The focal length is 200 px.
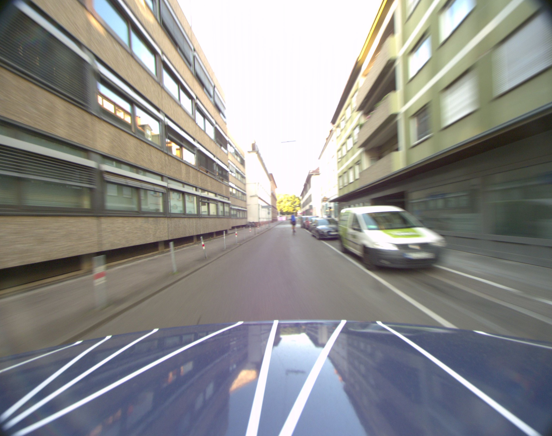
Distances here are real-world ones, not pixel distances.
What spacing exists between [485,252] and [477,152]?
2.92 m

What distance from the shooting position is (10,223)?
4.11 metres

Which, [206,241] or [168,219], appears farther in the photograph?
[206,241]

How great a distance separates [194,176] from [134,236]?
19.4ft

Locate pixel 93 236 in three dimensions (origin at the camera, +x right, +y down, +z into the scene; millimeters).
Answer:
(-5375, 536, 5937)

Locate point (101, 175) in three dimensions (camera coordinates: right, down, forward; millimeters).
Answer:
(-5347, -1303, 6196)

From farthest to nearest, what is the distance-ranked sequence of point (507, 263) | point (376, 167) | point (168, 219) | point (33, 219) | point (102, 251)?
point (376, 167) > point (168, 219) > point (102, 251) > point (507, 263) > point (33, 219)

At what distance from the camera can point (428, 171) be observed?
23.8 ft

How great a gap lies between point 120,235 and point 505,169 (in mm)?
11541

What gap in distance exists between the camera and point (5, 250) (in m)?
4.09

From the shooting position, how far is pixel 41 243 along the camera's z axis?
4.67 metres

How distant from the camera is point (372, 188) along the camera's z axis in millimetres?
11469

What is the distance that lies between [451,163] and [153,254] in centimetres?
1200

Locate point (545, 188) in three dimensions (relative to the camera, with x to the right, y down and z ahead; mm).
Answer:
(6019, -649, 4448)

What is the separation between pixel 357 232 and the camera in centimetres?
599

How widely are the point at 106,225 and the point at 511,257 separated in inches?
456

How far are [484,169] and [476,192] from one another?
72cm

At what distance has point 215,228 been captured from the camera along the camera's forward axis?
1551 centimetres

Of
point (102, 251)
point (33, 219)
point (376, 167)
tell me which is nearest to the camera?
point (33, 219)

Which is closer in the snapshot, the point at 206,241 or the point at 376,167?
the point at 376,167

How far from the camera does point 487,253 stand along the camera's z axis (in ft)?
18.8

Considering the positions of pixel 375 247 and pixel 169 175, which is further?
pixel 169 175

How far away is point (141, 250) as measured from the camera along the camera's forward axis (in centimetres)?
826
